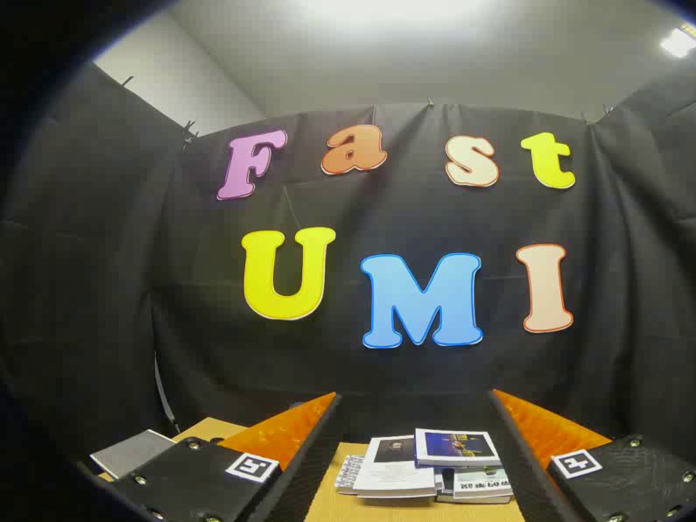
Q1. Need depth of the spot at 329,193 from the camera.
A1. 95.8 cm

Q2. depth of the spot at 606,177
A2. 72.8 cm

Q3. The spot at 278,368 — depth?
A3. 83.3 cm

